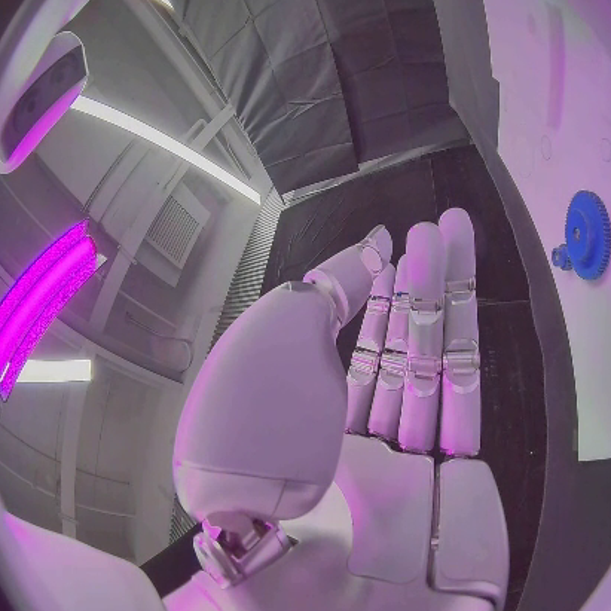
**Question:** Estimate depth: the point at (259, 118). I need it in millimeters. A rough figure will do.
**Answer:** About 1003 mm.

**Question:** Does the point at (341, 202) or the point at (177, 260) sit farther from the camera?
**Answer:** The point at (177, 260).

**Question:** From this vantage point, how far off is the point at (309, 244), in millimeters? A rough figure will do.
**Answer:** About 1075 mm.

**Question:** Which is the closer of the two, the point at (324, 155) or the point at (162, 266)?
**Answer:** The point at (324, 155).

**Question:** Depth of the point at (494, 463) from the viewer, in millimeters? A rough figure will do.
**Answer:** About 351 mm.

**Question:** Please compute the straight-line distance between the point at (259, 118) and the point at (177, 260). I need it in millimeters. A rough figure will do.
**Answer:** About 1472 mm.

